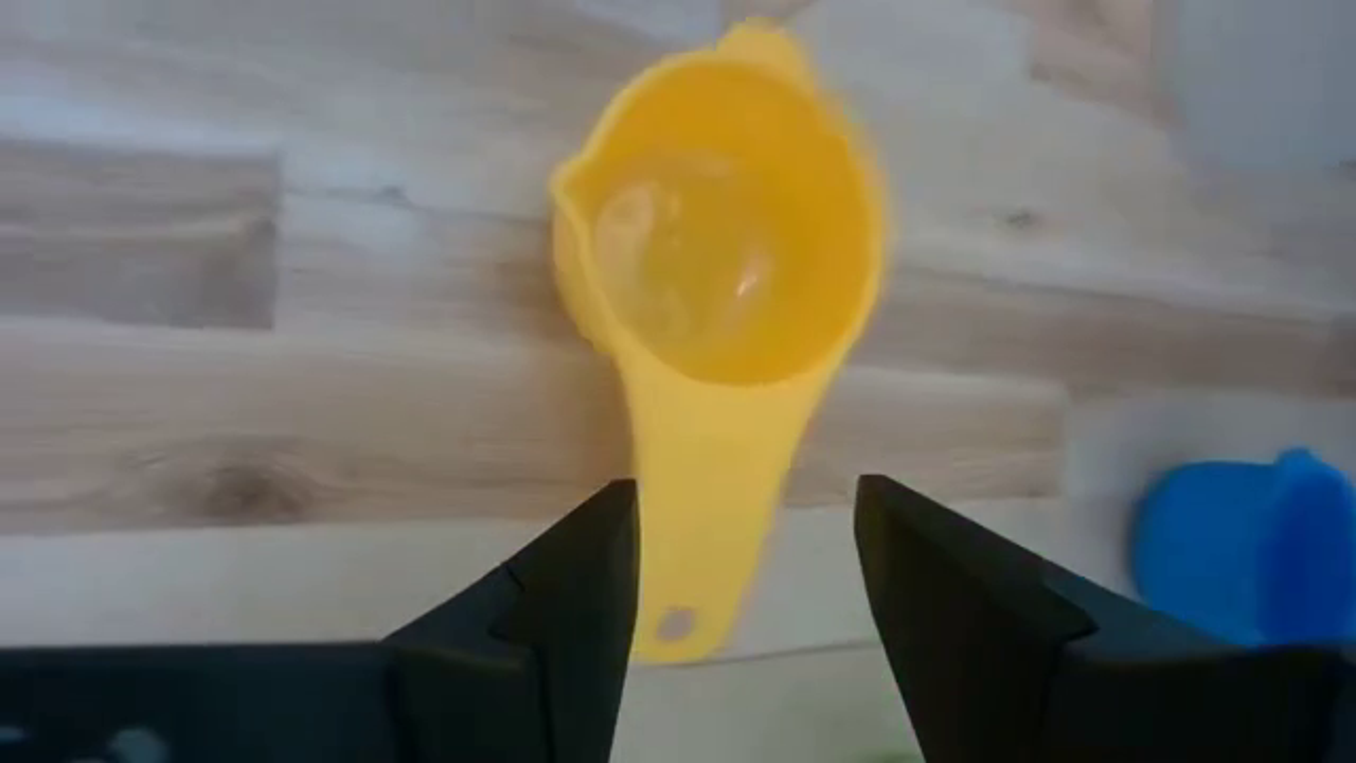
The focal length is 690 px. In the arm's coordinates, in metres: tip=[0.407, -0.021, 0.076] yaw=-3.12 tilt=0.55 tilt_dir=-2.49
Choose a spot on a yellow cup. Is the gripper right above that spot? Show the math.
Yellow cup: at (717, 193)
Where the gripper would land: (651, 474)
Offset right in the image ≈ 0.032 m
Offset up in the image ≈ 0.068 m
Image right, in the arm's axes = (cos(yaw), sin(yaw)) = (cos(-3.12), sin(-3.12)) = (-1.000, -0.022)
Image up, in the arm's axes = (-sin(yaw), cos(yaw)) = (0.022, -1.000)
Move = offset right × image right + offset up × image up = 0.032 × (-1.000, -0.022) + 0.068 × (0.022, -1.000) = (-0.031, -0.069) m
Target = tip + move = (0.407, -0.021) + (-0.031, -0.069) = (0.376, -0.090) m
Distance to move = √((-0.031)² + (-0.069)²) = 0.076 m
Lined up (within 0.02 m)? 0.076 ≥ 0.02, so no
